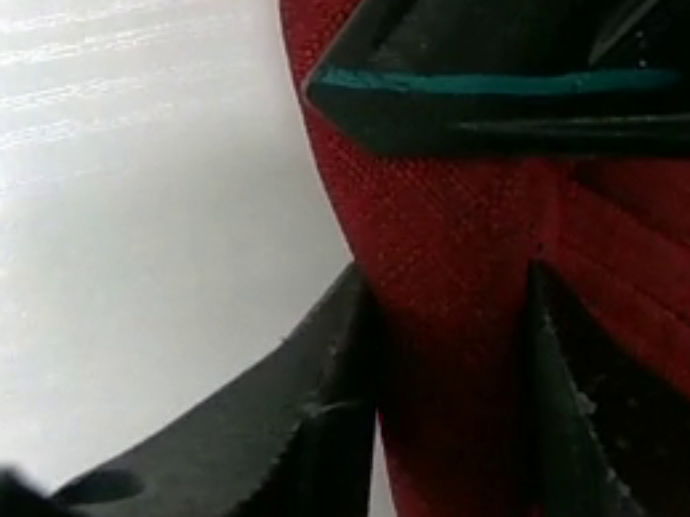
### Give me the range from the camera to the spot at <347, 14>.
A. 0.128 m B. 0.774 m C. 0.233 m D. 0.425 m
A

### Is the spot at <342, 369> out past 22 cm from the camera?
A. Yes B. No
B

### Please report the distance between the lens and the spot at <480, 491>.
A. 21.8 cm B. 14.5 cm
B

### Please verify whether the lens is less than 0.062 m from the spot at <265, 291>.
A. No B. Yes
A

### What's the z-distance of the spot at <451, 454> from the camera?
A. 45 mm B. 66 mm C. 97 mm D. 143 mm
D

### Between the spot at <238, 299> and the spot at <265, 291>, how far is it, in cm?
0.4 cm

